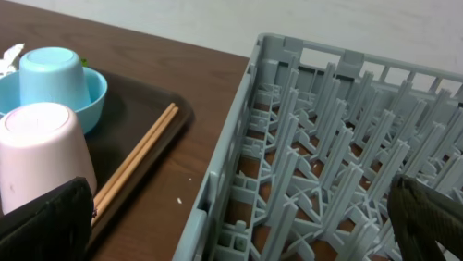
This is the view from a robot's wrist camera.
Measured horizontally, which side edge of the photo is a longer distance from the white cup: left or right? Right
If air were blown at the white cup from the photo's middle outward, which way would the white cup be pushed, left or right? Left
